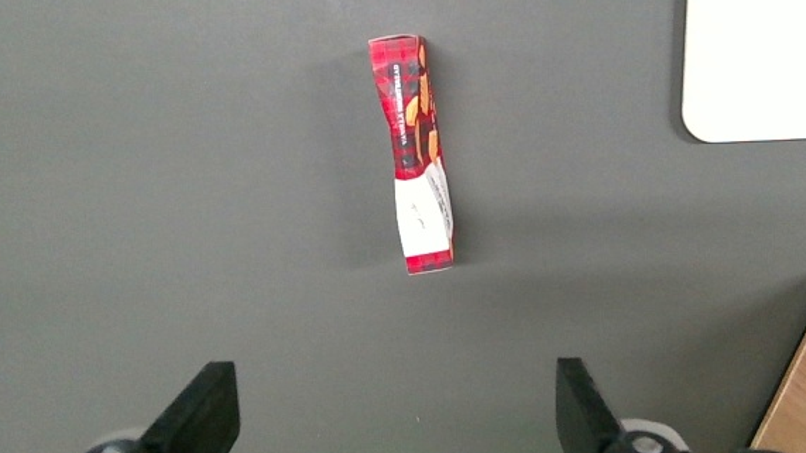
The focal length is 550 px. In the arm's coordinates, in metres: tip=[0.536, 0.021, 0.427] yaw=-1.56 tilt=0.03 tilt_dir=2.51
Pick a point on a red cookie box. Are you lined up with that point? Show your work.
Red cookie box: pixel (415, 160)
Where the gripper would land: (424, 175)
Error right in the image ≈ -0.008 m
Error up in the image ≈ 0.014 m
Image right, in the arm's axes = (cos(yaw), sin(yaw)) = (cos(-1.56), sin(-1.56)) = (0.011, -1.000)
Image up, in the arm's axes = (-sin(yaw), cos(yaw)) = (1.000, 0.011)
Move = error right × image right + error up × image up = -0.008 × (0.011, -1.000) + 0.014 × (1.000, 0.011) = (0.014, 0.008) m
Goal = tip + move = (0.536, 0.021) + (0.014, 0.008) = (0.550, 0.029) m
Length of the move = √(0.014² + 0.008²) = 0.016 m
Lined up (within 0.02 m)? 0.016 < 0.02, so yes
